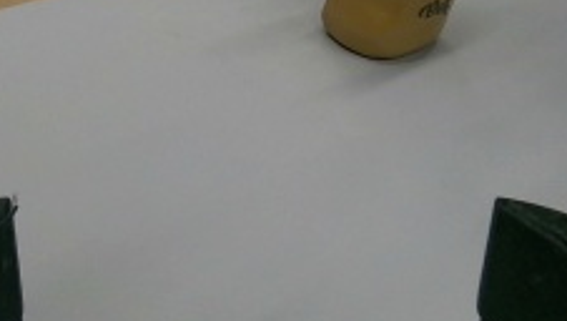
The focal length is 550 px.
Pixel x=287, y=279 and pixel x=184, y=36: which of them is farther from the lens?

Pixel x=184, y=36

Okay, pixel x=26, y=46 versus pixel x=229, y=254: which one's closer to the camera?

Pixel x=229, y=254

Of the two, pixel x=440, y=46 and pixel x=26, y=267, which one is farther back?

Pixel x=440, y=46

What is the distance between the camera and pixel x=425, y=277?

About 23.6 centimeters

